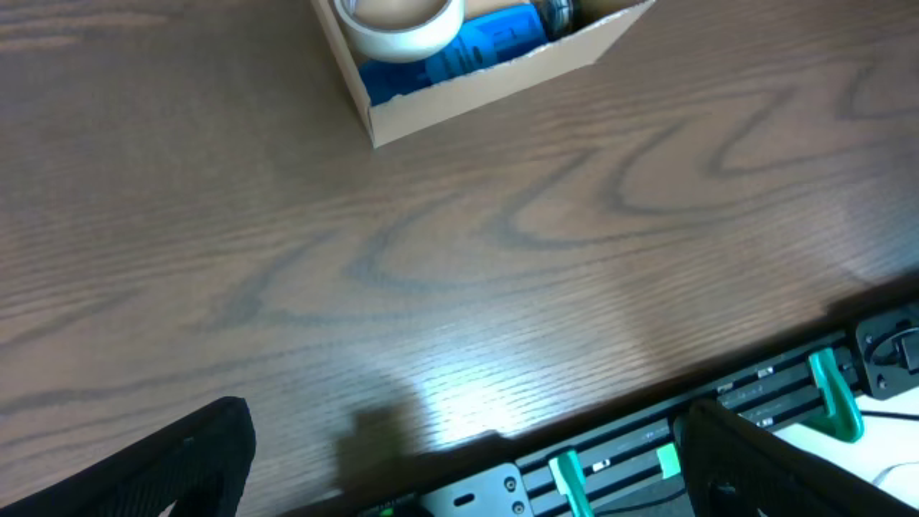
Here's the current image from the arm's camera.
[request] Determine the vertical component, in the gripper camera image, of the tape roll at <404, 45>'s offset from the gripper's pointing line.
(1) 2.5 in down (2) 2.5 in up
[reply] 2
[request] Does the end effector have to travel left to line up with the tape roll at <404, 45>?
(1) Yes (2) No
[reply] 1
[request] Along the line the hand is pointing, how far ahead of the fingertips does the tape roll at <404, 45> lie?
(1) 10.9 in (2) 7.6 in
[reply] 1
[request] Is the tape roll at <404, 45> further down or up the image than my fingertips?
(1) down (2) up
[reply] 2
